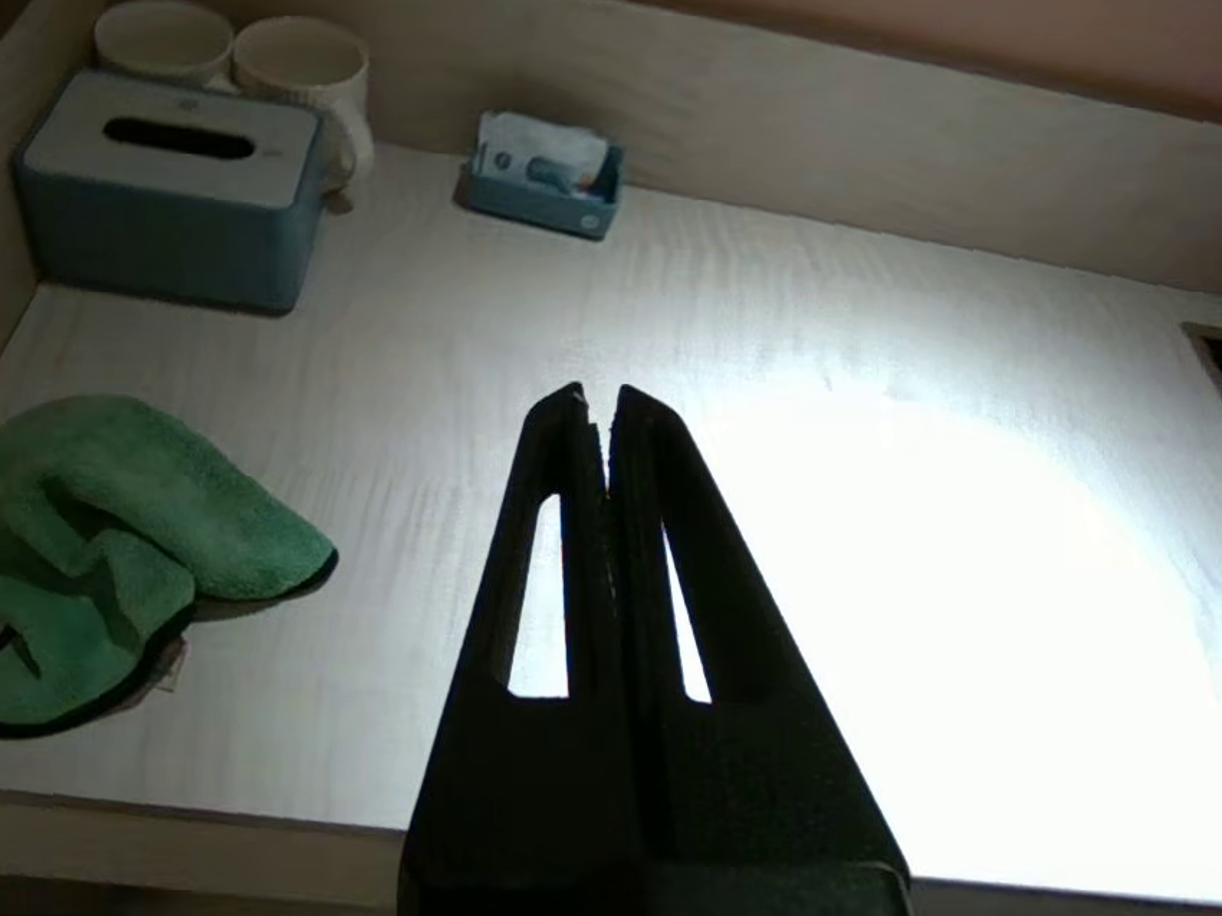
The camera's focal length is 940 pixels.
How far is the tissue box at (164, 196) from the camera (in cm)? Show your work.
Real size ≈ 13.2 cm
Endpoints: (148, 293), (184, 87)
Size in the image = √((184 − 148)² + (293 − 87)²) = 209 px
Depth = focal length × real size / size in the image = 940 × 13.2 / 209 = 59.4 cm
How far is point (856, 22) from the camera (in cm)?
67.0
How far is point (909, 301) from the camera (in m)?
0.74
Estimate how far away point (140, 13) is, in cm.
62.7
